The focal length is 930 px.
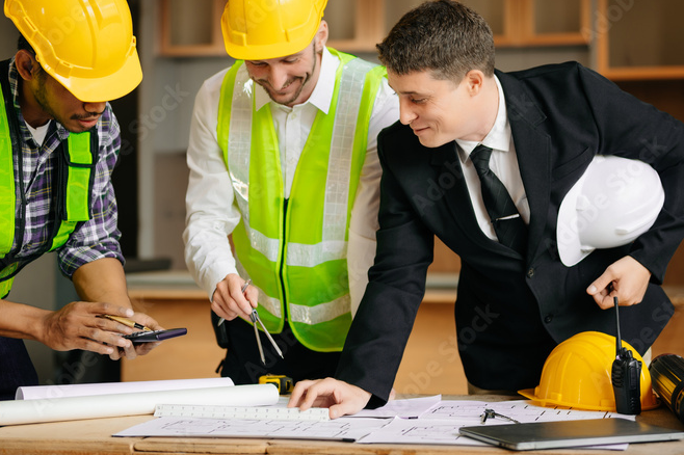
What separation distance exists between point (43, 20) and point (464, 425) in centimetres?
112

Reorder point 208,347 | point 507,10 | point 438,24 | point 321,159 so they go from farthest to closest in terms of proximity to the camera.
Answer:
point 507,10
point 208,347
point 321,159
point 438,24

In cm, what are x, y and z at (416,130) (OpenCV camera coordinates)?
(15, -19, 183)

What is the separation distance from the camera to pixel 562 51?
5.01 m

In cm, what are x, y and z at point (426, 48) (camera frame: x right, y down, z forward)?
(16, -35, 178)

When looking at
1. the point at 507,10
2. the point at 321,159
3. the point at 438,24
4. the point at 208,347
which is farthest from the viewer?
the point at 507,10

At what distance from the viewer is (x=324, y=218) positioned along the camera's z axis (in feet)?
7.13

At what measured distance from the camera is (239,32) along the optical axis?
203 centimetres

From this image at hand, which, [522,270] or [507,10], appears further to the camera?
[507,10]

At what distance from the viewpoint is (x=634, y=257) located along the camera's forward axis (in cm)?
186

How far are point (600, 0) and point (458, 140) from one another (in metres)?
3.30

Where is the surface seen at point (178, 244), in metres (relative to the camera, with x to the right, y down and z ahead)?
(-0.97, 0.10, 5.52)

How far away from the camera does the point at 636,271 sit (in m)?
1.83

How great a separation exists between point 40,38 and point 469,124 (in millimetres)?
863

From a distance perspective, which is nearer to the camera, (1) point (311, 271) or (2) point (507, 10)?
(1) point (311, 271)

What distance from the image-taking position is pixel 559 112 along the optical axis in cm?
189

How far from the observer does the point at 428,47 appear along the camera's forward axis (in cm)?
178

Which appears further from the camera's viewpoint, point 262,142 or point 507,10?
point 507,10

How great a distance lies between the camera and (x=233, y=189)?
2.25m

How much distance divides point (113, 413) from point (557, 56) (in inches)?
152

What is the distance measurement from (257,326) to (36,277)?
135 inches

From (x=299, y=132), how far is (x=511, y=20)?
3.06 m

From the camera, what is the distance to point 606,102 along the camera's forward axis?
74.0 inches
